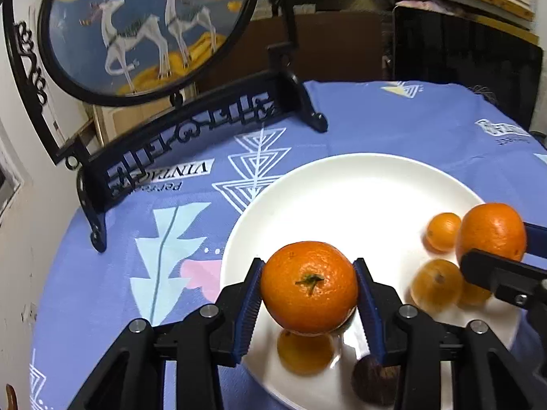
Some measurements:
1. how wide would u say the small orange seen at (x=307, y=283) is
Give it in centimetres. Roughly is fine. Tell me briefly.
4 centimetres or so.
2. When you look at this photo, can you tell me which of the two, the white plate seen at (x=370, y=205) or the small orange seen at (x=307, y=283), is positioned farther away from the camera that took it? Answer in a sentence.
I'd go with the white plate.
